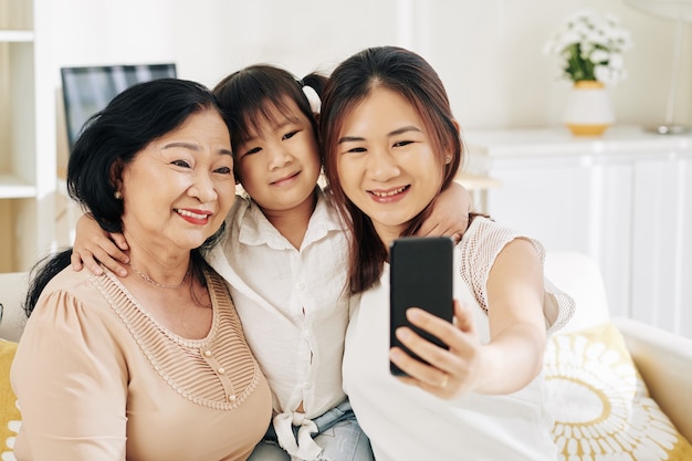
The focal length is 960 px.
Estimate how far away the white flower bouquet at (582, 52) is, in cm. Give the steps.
Edges: (544, 47), (631, 46)
Actual span ≈ 30.1 cm
Span in the image = √((631 - 544)² + (47 - 46)²) = 87 px
Depth = focal length × actual span / span in the image = 960 × 30.1 / 87 = 332.1 cm
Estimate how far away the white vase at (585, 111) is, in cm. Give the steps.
Edges: (588, 80), (588, 136)
Actual span ≈ 19.6 cm
Span in the image = 136 - 80 = 56 px
Depth = focal length × actual span / span in the image = 960 × 19.6 / 56 = 336.0 cm
